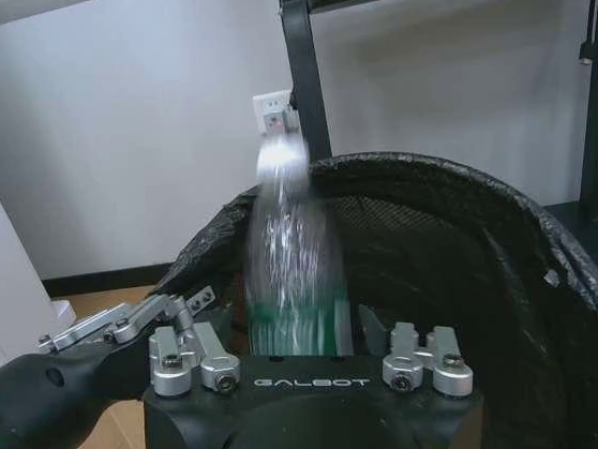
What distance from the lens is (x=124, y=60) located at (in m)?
0.866

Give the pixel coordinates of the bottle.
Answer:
[290, 273]

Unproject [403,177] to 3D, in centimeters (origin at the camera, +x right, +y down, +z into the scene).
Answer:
(6.6, -3.0, 27.1)

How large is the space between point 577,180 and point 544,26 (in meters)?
0.333

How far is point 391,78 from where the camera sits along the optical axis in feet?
2.833

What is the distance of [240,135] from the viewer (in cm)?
92.6

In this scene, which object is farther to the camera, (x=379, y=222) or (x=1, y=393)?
(x=379, y=222)

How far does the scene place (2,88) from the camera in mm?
906

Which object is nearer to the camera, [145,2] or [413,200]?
[413,200]

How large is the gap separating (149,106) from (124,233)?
34.0cm

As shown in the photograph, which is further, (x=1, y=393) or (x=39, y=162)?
(x=39, y=162)

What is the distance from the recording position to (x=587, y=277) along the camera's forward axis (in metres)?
0.209

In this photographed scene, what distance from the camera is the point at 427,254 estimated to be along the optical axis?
0.937ft

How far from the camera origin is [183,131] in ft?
3.048

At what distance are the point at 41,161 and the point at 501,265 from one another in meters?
1.058

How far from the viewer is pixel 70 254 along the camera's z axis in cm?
109.4

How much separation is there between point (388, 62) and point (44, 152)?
2.670ft

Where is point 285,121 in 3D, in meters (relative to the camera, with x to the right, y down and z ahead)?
(-0.030, -0.219, 0.895)
